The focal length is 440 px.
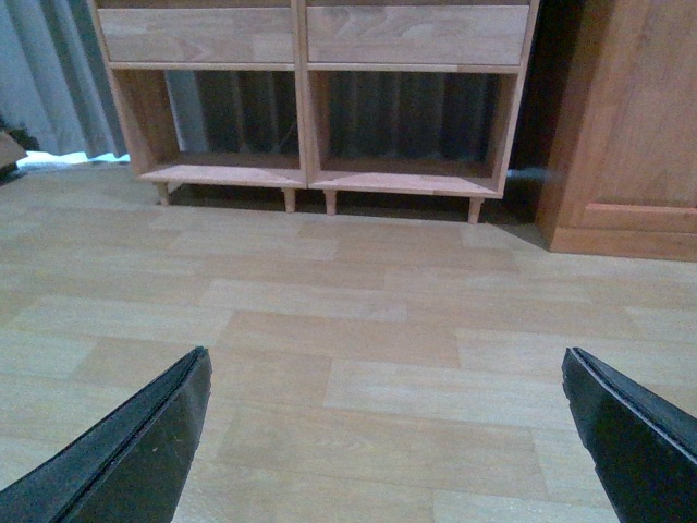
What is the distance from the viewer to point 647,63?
0.95m

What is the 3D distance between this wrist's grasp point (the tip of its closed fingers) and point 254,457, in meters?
0.64

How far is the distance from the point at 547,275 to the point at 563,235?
6.62 inches

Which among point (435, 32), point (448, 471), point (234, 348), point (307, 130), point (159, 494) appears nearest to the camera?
point (159, 494)

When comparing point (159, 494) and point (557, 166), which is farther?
point (557, 166)

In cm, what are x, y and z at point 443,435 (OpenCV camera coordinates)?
(15.4, 27.2, 69.8)

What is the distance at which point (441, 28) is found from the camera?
106.7 centimetres

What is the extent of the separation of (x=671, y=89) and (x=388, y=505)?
3.472 ft

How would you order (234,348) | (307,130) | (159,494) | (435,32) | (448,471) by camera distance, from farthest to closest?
1. (307,130)
2. (435,32)
3. (234,348)
4. (448,471)
5. (159,494)

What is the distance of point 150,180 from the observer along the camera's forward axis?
1437mm

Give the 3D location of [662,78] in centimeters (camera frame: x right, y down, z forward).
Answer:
(70.2, -41.9, 96.0)

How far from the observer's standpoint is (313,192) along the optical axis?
5.034 ft

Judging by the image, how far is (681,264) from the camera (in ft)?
3.64

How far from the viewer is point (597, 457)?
0.09 metres

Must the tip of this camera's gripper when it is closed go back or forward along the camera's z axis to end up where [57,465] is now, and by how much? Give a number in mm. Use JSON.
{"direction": "back", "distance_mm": 34}

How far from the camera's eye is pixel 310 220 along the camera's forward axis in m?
1.34

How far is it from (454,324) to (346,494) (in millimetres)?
437

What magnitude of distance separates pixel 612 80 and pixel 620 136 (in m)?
0.14

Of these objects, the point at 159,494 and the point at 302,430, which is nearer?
the point at 159,494

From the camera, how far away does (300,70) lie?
3.851 ft

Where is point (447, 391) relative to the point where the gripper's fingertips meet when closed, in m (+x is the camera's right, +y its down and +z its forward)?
(0.169, 0.202, 0.676)

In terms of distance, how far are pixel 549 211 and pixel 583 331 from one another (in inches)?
16.99

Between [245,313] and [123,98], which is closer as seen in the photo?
[245,313]

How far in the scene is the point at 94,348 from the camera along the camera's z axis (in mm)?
859

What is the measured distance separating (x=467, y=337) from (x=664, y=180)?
0.68 metres

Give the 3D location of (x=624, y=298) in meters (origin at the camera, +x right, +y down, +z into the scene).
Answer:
(0.636, 0.072, 0.990)

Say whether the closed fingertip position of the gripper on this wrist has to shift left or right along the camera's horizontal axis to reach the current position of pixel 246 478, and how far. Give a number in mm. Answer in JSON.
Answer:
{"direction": "left", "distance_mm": 158}
